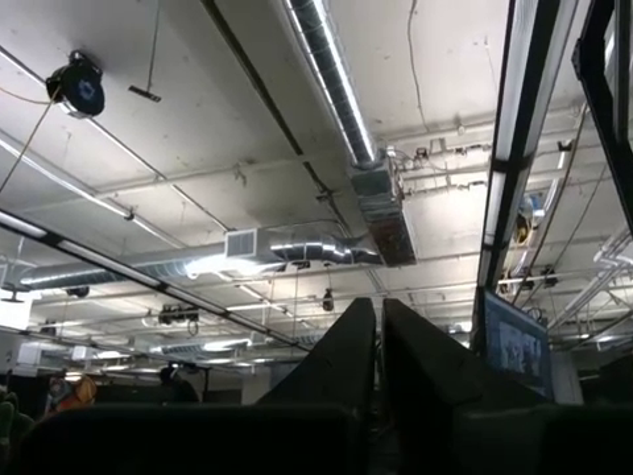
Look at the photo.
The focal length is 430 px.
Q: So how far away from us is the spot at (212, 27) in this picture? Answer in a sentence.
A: Relative to the camera, the spot at (212, 27) sits at a depth of 1.44 m.
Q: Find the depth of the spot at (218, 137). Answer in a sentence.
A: The picture puts the spot at (218, 137) at a depth of 1.97 m.
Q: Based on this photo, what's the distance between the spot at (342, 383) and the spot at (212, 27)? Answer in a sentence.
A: The spot at (342, 383) and the spot at (212, 27) sit about 1.60 m from each other.
